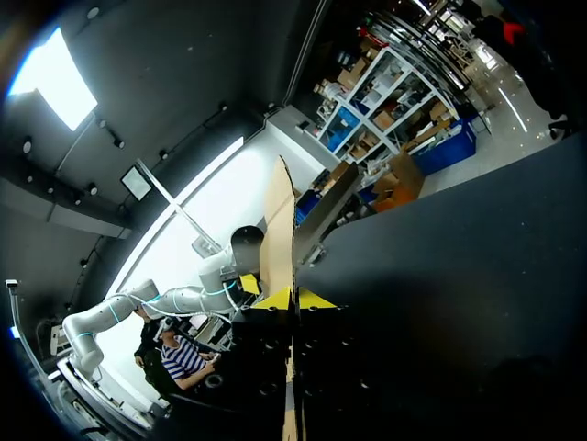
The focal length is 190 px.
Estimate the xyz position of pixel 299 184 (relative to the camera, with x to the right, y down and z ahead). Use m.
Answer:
(0.071, -0.699, 3.642)

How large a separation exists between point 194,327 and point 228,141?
11.222 ft

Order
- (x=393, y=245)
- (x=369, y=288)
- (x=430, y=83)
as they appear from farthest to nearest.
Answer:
(x=430, y=83), (x=393, y=245), (x=369, y=288)

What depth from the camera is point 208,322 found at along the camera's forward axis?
8.315 feet

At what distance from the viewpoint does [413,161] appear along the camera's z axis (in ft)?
6.409

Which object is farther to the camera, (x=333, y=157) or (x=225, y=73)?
(x=333, y=157)

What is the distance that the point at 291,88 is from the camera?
3249 millimetres

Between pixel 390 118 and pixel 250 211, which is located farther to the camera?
pixel 250 211

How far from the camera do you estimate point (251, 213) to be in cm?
340.2

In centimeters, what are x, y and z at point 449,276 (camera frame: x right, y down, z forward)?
(20.2, 7.2, 18.6)

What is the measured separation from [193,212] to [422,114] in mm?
4060

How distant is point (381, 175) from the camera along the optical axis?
2436 millimetres

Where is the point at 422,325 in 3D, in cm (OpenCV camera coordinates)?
(15.4, 12.7, 17.2)

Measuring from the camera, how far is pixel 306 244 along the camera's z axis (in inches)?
77.09

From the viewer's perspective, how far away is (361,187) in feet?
9.837

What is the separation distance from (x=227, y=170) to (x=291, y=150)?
1.318 metres

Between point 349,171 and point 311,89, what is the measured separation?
7.483 ft

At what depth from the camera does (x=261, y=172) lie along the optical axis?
3565mm

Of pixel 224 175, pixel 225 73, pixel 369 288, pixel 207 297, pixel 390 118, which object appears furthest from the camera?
pixel 224 175

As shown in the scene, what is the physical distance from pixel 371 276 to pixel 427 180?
2126 mm

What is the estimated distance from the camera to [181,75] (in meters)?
1.750

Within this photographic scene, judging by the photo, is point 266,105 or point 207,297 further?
point 266,105

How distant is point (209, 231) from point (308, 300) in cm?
347.1
